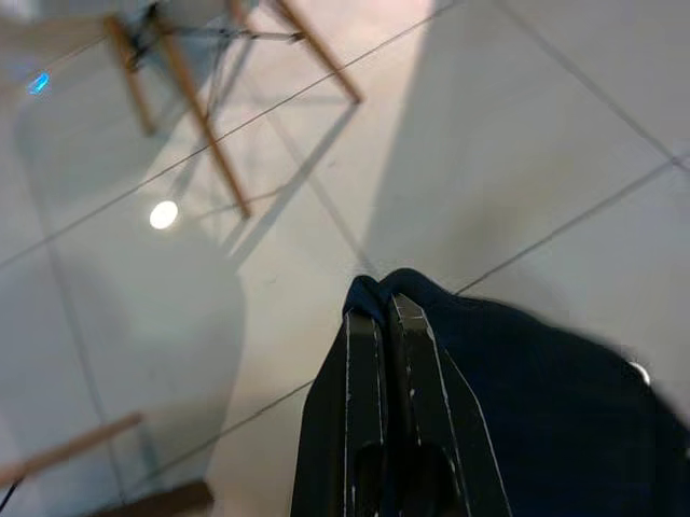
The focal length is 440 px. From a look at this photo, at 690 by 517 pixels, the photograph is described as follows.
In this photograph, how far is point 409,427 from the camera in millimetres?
68

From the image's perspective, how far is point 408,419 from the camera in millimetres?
68

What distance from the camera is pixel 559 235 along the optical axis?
2.520ft

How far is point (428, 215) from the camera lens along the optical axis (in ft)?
2.698

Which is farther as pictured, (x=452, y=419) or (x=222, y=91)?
(x=222, y=91)

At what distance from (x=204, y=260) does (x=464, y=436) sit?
87.7cm

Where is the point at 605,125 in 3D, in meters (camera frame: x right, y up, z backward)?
(0.479, 0.243, -0.805)

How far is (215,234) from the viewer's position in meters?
0.899

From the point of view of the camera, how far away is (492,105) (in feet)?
2.827

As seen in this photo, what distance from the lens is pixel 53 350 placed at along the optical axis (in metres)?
0.875

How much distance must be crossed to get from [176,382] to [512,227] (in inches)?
26.98

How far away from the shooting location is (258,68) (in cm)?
102.8

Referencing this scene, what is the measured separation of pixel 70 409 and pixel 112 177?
0.508 meters

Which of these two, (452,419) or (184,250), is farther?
(184,250)

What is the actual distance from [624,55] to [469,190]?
1.343 feet

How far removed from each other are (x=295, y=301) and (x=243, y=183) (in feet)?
0.956

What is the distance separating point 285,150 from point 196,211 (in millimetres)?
228

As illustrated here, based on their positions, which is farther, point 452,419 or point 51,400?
point 51,400

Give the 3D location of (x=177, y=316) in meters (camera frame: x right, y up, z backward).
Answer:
(-0.335, -0.118, -0.859)

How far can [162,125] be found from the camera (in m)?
1.030

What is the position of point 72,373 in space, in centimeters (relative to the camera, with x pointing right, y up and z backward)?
(-54.0, -23.1, -85.3)
